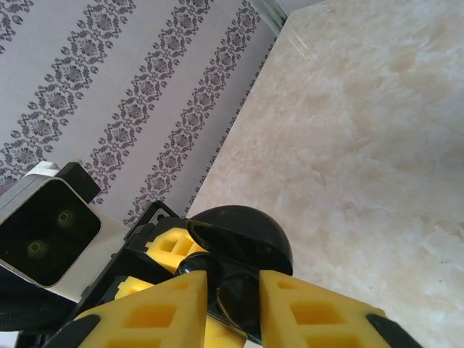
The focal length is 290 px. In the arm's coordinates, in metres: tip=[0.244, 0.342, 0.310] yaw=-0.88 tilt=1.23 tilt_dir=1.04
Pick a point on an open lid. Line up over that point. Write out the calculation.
Open lid: pixel (243, 233)
Where the gripper would land: (240, 286)
Gap right in the picture ≈ 0.006 m
Gap up in the picture ≈ 0.016 m
Picture right, in the arm's axes = (cos(yaw), sin(yaw)) = (cos(-0.88), sin(-0.88)) = (0.637, -0.771)
Picture up, in the arm's axes = (-sin(yaw), cos(yaw)) = (0.771, 0.637)
Move = gap right * picture right + gap up * picture up = 0.006 * (0.637, -0.771) + 0.016 * (0.771, 0.637) = (0.016, 0.006) m
Target = tip + move = (0.244, 0.342) + (0.016, 0.006) = (0.260, 0.348) m
Length of the move = sqrt(0.016^2 + 0.006^2) = 0.017 m
Lined up before moving (within 0.02 m)? 0.017 < 0.02, so yes
